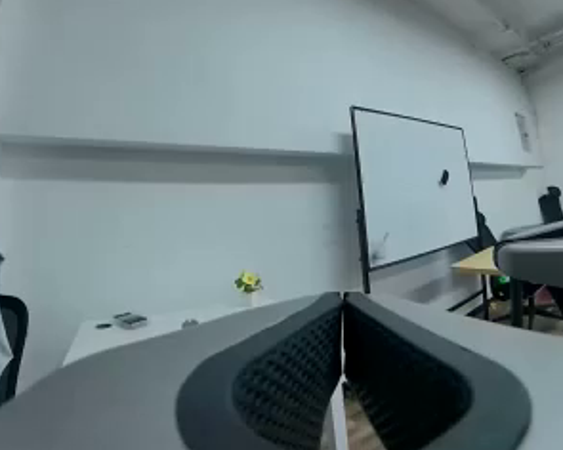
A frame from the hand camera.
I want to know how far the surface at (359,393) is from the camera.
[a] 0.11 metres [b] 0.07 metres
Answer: a
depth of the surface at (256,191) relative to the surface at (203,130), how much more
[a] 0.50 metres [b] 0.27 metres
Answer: b
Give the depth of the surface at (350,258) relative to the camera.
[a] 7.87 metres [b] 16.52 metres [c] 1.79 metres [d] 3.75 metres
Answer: c
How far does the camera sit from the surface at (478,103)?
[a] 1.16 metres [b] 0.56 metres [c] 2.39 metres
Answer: c
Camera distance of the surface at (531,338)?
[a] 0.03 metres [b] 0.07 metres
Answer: b
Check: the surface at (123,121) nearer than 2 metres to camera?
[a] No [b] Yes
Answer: b
